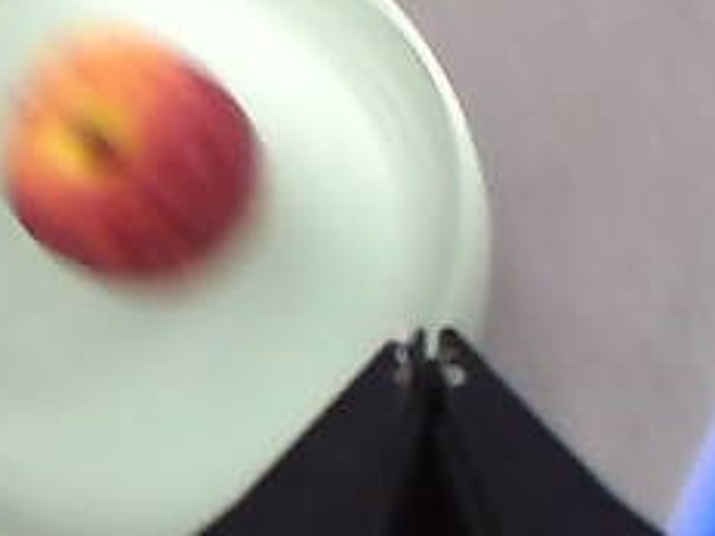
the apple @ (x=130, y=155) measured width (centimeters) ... 7.5
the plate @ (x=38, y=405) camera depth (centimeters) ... 42.7
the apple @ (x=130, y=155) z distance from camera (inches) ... 15.2
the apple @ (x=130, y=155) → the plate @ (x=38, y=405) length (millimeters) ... 96
